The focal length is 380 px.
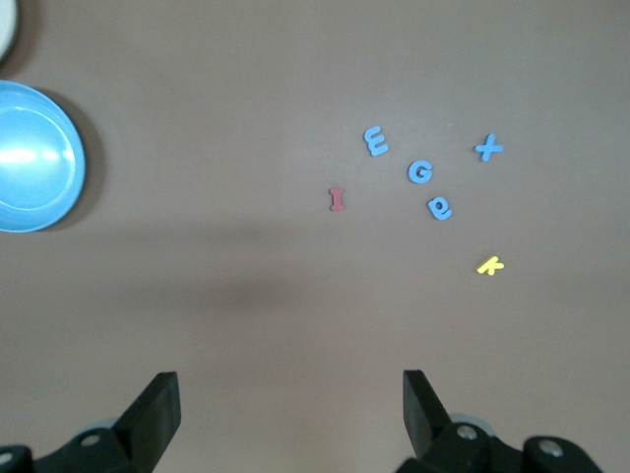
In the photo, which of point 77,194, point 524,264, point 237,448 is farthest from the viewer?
point 237,448

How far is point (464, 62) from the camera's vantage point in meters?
0.516

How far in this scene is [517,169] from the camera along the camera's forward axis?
536 millimetres

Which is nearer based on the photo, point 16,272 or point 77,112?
point 77,112

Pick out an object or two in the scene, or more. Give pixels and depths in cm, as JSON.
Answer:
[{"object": "blue plate", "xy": [34, 157], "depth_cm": 52.8}]

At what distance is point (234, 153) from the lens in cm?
53.3

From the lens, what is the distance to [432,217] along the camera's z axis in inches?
21.51

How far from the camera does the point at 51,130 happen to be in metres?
0.522

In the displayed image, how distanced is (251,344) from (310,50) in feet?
1.405

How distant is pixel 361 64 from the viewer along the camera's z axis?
0.515m

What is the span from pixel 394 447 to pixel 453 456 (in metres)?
0.585

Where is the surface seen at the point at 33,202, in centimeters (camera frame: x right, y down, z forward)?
(-40.3, -5.1, 53.7)

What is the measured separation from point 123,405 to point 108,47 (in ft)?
1.729

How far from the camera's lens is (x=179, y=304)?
56.7 cm

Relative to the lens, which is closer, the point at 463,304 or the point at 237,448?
the point at 463,304

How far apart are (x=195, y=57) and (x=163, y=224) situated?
0.234 metres

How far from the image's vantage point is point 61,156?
52.7cm

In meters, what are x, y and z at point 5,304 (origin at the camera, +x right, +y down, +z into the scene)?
(-0.469, 0.101, 0.567)
